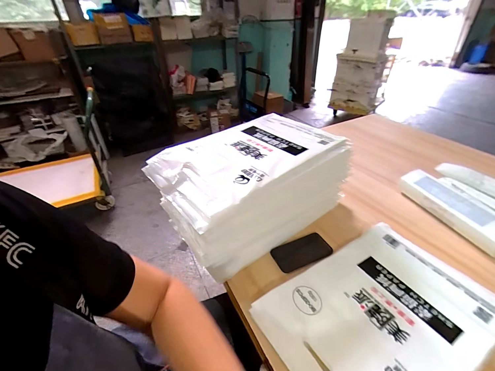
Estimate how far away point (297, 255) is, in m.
0.637
